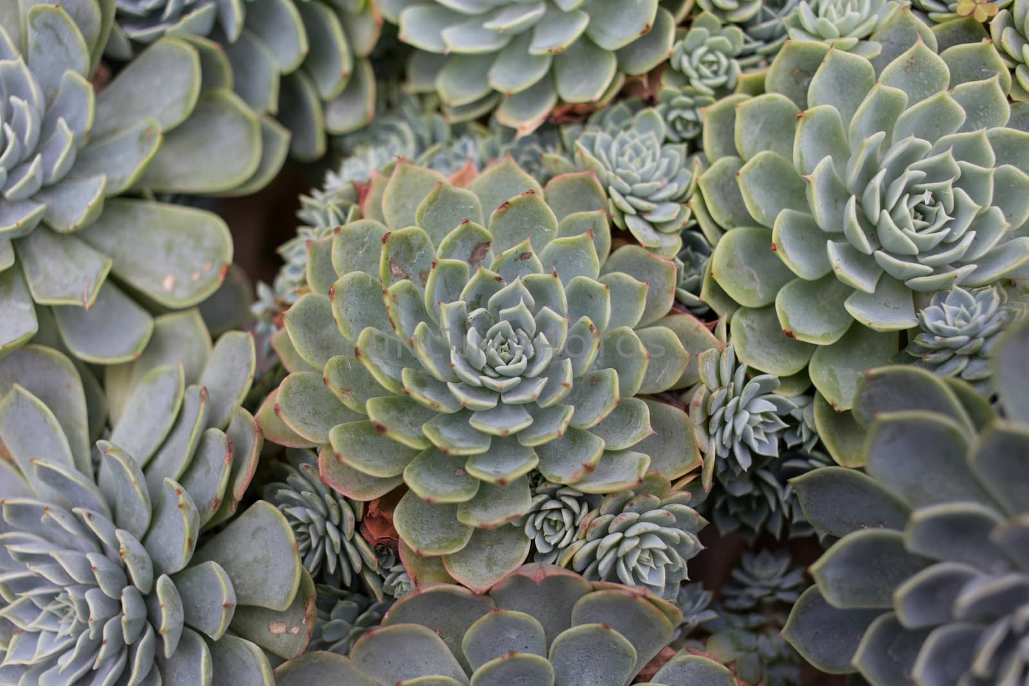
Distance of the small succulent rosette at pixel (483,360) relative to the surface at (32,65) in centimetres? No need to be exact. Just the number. 20
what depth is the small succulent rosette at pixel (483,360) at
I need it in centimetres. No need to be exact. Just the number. 35
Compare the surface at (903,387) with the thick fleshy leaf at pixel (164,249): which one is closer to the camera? surface at (903,387)
